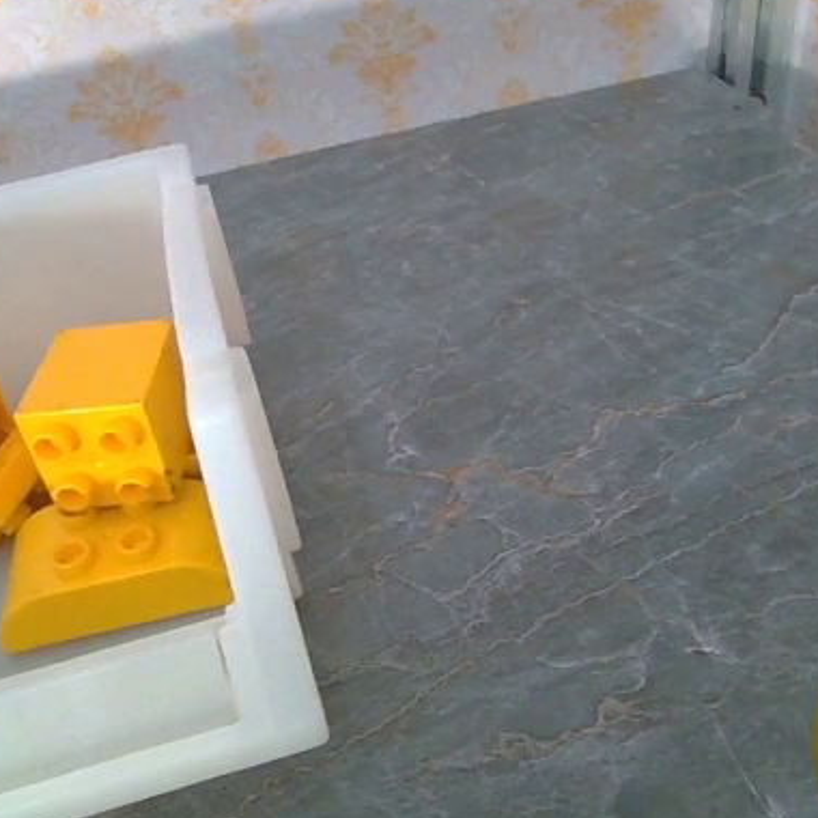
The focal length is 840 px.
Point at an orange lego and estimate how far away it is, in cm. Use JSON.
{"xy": [95, 571], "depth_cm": 20.9}
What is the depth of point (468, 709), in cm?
18.9
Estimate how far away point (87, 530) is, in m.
0.219
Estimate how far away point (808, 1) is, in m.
0.448
